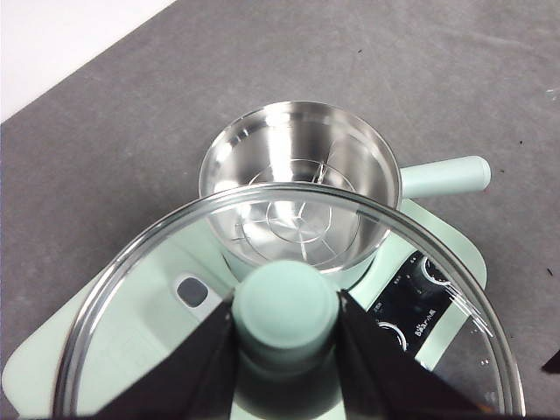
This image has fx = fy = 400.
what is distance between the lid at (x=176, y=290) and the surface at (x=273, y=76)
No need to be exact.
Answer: 359 mm
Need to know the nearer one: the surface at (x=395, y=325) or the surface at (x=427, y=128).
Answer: The surface at (x=395, y=325)
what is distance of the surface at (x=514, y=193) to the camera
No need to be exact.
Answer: 459 mm
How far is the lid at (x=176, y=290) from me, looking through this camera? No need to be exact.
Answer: 290 mm
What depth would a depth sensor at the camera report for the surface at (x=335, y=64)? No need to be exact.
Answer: 556 mm
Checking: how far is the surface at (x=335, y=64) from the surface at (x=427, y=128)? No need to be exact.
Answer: 157 mm
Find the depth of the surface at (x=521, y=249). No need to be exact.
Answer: 427 mm
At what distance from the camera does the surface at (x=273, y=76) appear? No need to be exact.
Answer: 547 mm
